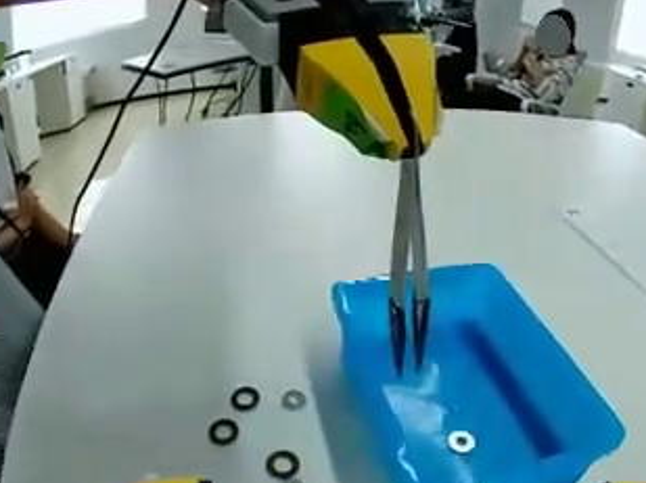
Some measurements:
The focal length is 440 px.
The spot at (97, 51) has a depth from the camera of 148.9 inches.
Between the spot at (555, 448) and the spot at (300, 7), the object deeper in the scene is the spot at (555, 448).
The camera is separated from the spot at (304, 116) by 32.7 inches.
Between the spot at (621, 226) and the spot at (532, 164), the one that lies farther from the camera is the spot at (532, 164).
